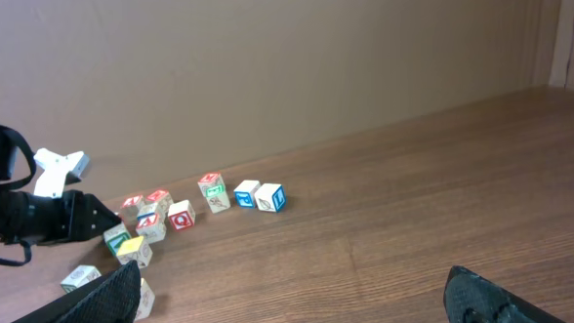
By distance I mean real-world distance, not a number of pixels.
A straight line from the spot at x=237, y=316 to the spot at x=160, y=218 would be 223 mm long.
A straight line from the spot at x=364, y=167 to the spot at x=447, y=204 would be 151 mm long.
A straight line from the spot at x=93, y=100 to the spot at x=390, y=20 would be 542 mm long.
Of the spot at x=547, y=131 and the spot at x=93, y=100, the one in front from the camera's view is the spot at x=547, y=131.
